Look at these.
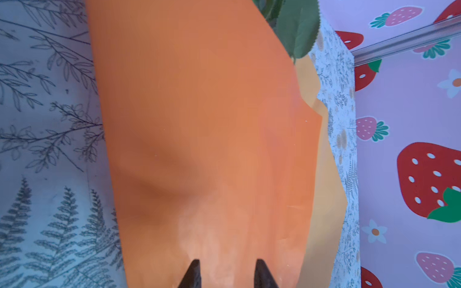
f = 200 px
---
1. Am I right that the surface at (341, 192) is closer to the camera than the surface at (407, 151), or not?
yes
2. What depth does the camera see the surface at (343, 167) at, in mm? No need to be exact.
~477 millimeters
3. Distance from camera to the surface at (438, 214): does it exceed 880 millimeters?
no
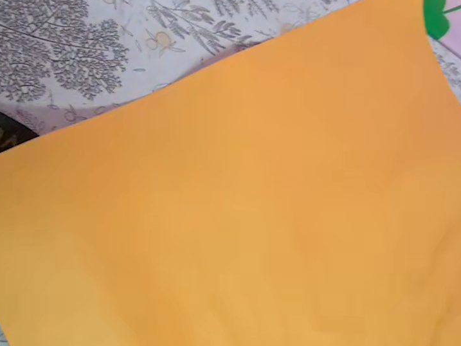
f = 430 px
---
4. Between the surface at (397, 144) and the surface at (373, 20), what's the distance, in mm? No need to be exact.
~133 millimeters
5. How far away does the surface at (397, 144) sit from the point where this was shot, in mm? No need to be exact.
~452 millimeters
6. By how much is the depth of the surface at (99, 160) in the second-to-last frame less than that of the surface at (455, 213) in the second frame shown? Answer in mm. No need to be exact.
368 millimeters
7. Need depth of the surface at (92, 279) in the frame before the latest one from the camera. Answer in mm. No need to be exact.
~116 millimeters
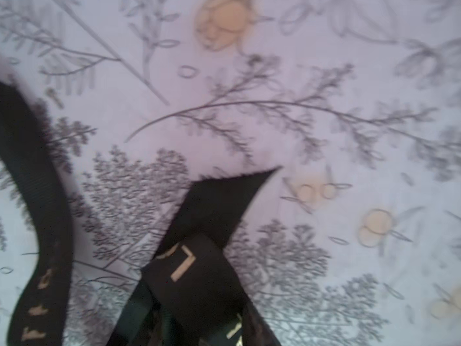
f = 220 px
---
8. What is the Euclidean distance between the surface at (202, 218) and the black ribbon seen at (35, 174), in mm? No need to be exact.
~68 millimeters
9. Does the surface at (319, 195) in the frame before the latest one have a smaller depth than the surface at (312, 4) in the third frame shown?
no
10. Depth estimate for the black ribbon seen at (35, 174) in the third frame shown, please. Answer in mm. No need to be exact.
~77 millimeters
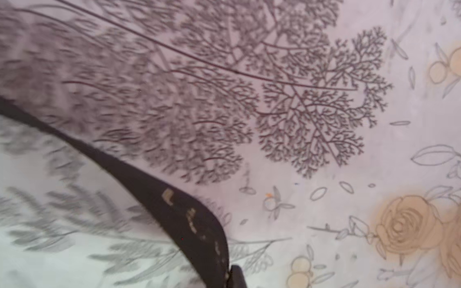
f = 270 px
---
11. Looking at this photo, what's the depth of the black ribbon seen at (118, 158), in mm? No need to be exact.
~96 millimeters
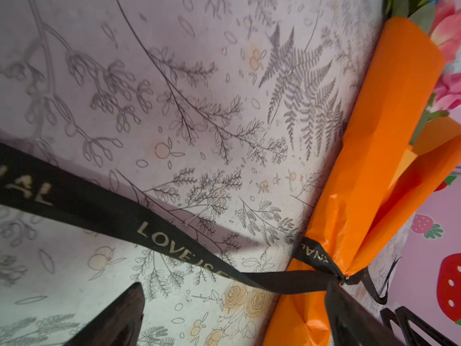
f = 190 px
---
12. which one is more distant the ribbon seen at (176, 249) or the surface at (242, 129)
the surface at (242, 129)
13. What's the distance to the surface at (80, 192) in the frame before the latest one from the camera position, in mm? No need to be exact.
~97 millimeters
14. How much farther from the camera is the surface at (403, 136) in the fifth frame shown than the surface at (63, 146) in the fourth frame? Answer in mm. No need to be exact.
120 millimeters
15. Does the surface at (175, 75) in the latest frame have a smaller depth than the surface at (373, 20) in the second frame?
yes
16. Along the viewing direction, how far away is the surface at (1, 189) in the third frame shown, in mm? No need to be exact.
~80 millimeters
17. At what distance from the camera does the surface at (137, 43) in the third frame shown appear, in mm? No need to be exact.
~78 millimeters
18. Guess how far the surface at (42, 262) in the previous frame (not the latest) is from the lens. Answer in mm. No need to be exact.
~100 millimeters
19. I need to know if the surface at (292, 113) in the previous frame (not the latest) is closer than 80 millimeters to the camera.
no
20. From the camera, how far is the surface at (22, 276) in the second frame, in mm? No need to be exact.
~210 millimeters
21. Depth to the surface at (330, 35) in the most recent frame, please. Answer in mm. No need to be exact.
~200 millimeters
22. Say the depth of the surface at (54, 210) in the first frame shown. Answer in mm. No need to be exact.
~107 millimeters
